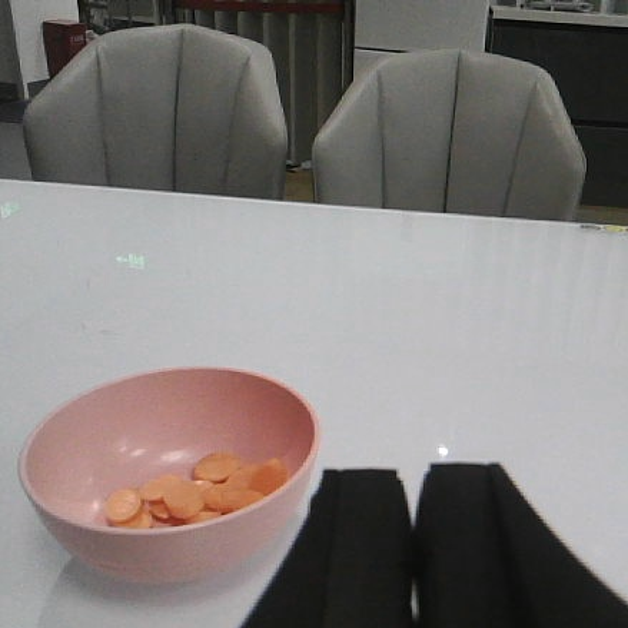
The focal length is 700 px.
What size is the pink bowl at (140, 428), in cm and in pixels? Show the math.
Actual size ≈ 12.5 cm
Opposite edges: (42, 517), (316, 426)
Size in pixels = sqrt((316 - 42)^2 + (517 - 426)^2) = 289 px
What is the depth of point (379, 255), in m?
0.749
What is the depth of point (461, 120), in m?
1.308
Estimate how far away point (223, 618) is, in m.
0.314
